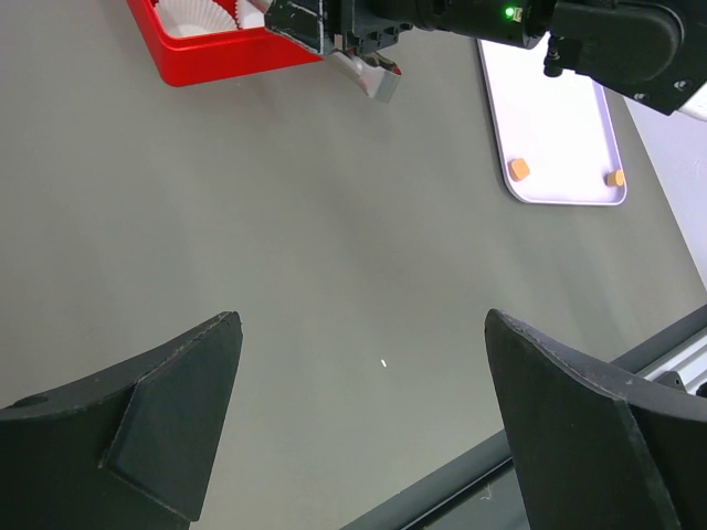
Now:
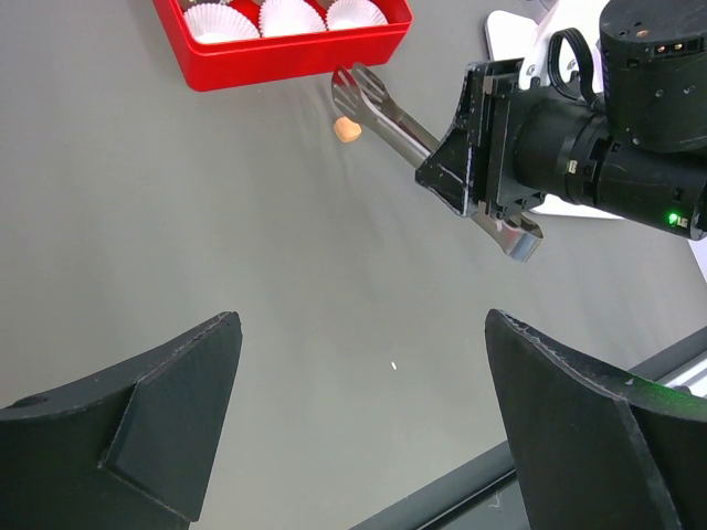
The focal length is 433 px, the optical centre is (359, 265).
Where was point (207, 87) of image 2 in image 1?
[183, 82]
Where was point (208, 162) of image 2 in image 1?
[188, 162]
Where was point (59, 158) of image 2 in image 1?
[30, 163]
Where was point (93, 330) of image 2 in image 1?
[75, 340]
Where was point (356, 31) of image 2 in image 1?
hidden
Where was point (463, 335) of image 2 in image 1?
[453, 329]
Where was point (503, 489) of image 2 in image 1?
[495, 480]
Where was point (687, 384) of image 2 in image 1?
[676, 369]
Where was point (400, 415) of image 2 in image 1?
[391, 412]
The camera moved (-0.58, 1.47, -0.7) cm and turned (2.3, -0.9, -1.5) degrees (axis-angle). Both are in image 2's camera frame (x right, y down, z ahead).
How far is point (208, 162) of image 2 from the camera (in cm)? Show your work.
Same point in image 1: (188, 162)
Lens distortion: small
Without the rotation = (188, 162) rotated by (-2.3, 0.9, 1.5) degrees = (200, 176)
Shift in y = 176 - 162 = 14 px
Pixels from centre = 176 - 265 = -89 px
Depth = (focal length * move down - pixels from centre * move ahead) / shift = (433 * 1.47 - (-89) * (-0.7)) / 14 = (636.51 - 62.3) / 14 = 574.21 / 14 = 41.0 cm
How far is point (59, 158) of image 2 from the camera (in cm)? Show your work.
Same point in image 1: (30, 163)
Lens distortion: small
Without the rotation = (30, 163) rotated by (-2.3, 0.9, 1.5) degrees = (46, 174)
Shift in y = 174 - 158 = 16 px
Pixels from centre = 174 - 265 = -91 px
Depth = (focal length * move down - pixels from centre * move ahead) / shift = (433 * 1.47 - (-91) * (-0.7)) / 16 = (636.51 - 63.7) / 16 = 572.81 / 16 = 35.8 cm
